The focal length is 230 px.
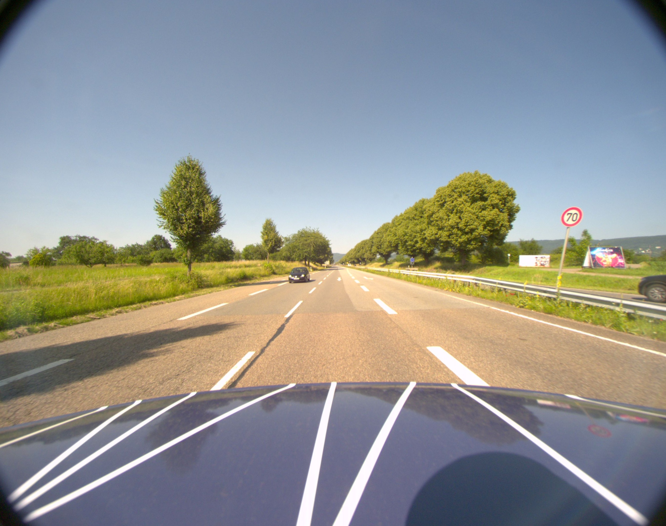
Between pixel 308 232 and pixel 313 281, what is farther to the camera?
pixel 308 232

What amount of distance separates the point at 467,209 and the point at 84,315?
1535 inches

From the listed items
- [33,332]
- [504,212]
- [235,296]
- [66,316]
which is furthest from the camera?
[504,212]

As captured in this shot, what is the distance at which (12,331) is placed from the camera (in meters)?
7.19

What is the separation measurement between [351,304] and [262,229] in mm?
29736

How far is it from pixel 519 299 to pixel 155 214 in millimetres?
20872

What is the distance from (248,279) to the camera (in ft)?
90.7

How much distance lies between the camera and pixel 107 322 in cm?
798

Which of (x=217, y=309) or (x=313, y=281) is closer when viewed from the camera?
(x=217, y=309)

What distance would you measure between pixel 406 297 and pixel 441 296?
1.58 metres

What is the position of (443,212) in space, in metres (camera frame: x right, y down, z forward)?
(17.26, -8.44, 36.86)

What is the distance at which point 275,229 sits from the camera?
36.2 m

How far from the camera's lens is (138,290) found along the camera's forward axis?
42.0 ft

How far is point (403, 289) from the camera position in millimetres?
13784

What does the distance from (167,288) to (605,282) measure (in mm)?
29476

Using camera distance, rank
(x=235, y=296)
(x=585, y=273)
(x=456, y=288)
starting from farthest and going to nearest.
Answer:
(x=585, y=273) → (x=235, y=296) → (x=456, y=288)

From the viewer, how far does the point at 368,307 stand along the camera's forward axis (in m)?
8.63

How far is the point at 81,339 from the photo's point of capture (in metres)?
6.07

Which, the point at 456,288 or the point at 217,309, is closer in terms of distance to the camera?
the point at 217,309

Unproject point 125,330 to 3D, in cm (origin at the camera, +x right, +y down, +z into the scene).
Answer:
(-605, 188, 676)

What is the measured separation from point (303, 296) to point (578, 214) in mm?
11015

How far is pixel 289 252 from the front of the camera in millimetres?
59956

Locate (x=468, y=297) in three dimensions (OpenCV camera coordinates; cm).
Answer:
(589, 138, 1030)
